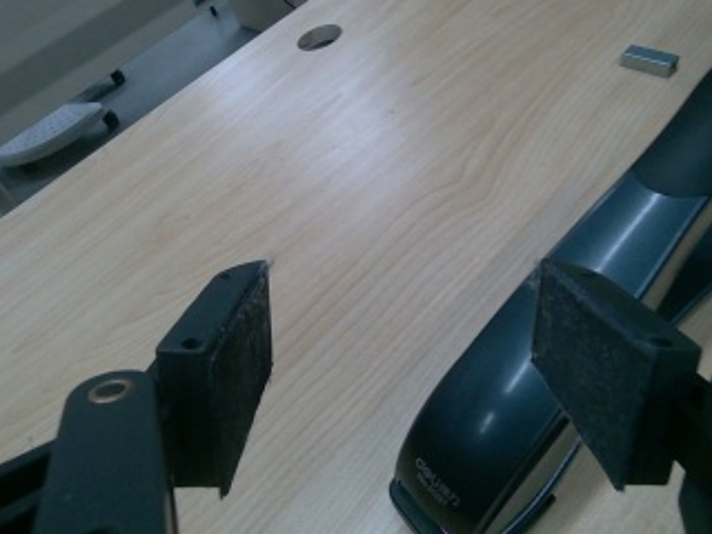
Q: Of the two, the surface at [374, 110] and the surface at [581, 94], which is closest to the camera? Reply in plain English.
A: Closer: the surface at [581, 94]
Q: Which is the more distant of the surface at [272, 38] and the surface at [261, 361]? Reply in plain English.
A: It's the surface at [272, 38].
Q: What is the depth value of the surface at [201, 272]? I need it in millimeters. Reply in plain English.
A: Roughly 340 mm from the viewpoint.
